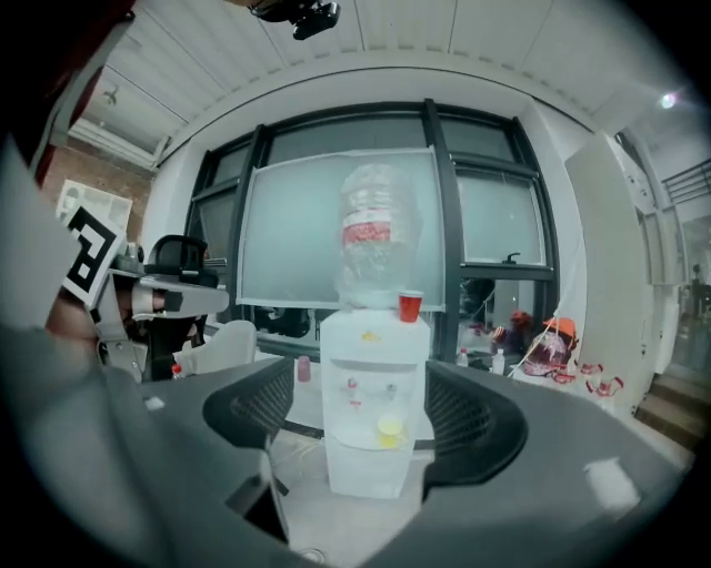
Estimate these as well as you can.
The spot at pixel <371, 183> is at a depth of 46.0 cm.
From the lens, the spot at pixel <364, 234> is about 47.7 cm away.
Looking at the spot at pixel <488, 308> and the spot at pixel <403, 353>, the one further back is the spot at pixel <488, 308>.
